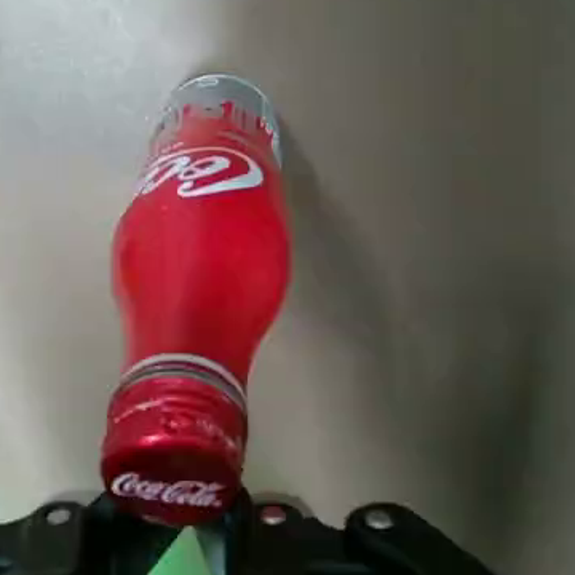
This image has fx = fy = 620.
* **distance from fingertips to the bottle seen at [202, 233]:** 59 mm
